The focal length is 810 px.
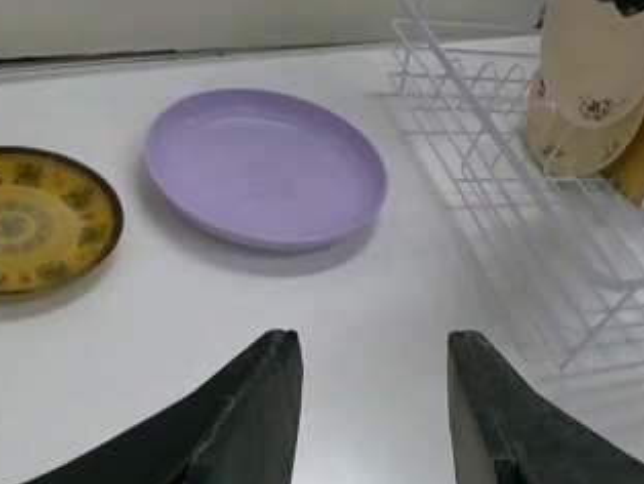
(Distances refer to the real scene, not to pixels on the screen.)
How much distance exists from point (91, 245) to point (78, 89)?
200 millimetres

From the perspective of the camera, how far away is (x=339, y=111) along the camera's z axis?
2.557ft

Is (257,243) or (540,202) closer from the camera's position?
(257,243)

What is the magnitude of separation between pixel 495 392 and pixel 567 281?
23.26 inches

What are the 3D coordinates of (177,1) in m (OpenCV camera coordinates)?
(-0.136, -0.229, 0.784)

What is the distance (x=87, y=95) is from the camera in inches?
27.97

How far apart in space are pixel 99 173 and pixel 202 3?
0.246 m

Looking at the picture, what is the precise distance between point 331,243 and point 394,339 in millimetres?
95

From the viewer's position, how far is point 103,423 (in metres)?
0.481

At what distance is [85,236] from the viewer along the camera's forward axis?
1.913ft

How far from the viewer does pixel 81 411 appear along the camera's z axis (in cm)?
48.5

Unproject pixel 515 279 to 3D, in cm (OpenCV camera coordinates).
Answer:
(16.1, 3.2, 65.2)

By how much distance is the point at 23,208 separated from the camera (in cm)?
59.3

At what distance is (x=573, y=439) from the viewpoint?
0.289 feet

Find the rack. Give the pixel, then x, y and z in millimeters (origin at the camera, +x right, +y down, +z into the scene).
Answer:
[642,234], at (306, -7, 739)

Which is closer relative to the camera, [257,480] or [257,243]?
[257,480]

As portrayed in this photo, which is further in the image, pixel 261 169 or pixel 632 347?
pixel 261 169

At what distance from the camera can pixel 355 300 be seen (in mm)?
597
